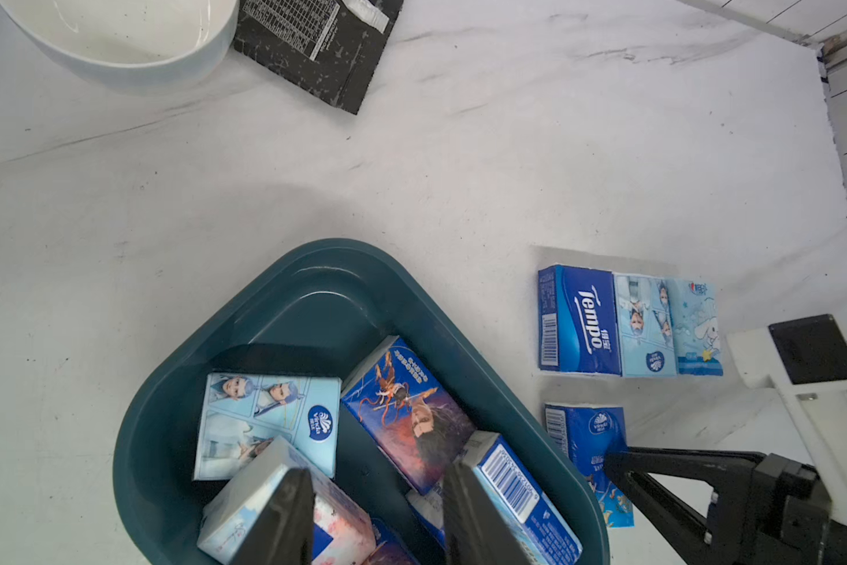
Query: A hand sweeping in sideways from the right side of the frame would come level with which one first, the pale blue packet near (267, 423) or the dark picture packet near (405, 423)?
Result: the dark picture packet
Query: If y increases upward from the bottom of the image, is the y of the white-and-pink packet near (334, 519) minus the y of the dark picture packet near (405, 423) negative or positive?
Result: negative
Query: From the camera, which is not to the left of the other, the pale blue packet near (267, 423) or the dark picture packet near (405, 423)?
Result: the dark picture packet
